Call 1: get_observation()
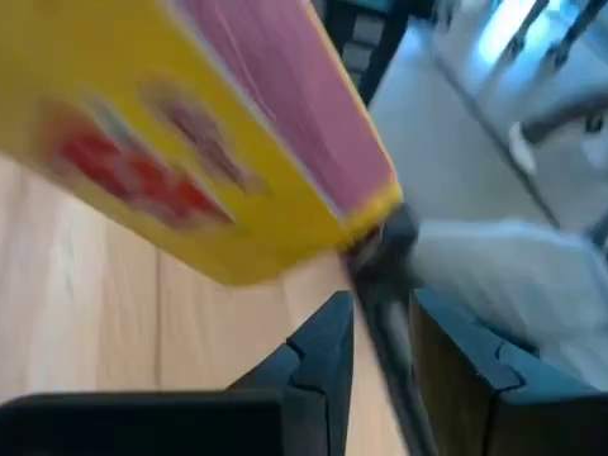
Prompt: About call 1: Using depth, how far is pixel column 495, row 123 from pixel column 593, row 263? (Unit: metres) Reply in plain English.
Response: approx 2.04 m

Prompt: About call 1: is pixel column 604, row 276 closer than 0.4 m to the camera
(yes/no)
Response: No

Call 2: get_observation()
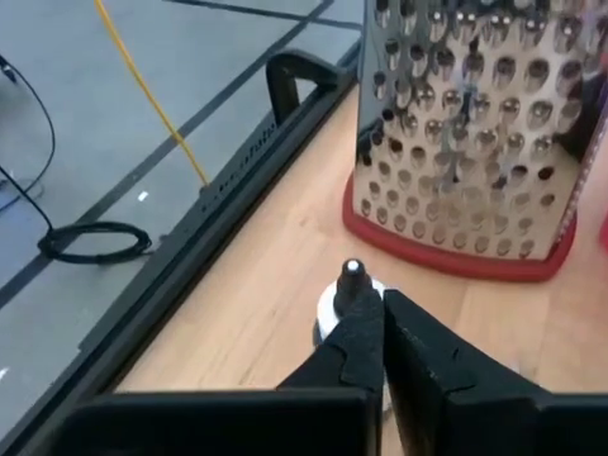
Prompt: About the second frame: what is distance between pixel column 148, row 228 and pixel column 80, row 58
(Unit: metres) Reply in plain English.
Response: I get 1.49 m.

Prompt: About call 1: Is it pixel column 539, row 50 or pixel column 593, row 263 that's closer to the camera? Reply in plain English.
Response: Pixel column 593, row 263, I think.

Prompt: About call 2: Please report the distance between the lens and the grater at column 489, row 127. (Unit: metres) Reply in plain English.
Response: Close to 0.18 m.

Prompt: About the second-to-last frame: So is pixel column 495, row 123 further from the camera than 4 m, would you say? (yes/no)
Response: No

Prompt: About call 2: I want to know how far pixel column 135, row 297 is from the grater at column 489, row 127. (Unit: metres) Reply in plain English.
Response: Somewhere around 0.21 m.

